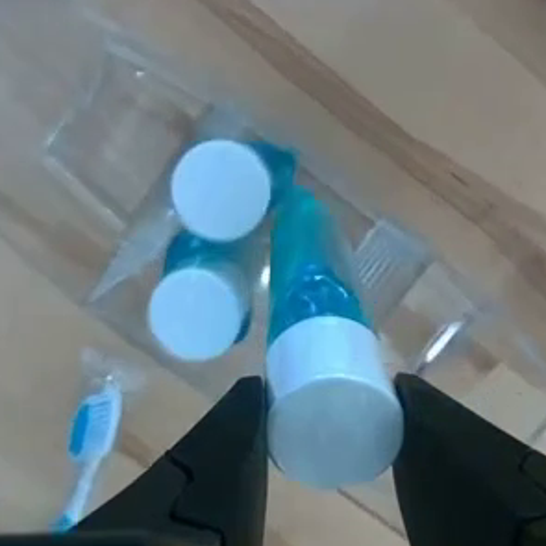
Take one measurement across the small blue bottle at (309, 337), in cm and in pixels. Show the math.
True span ≈ 1.9 cm
Edge pixels: (270, 338), (375, 336)
Apparent span = √((375 − 270)² + (338 − 336)²) = 105 px
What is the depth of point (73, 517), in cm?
25.9
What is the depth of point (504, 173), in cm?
22.5
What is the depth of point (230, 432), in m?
0.081
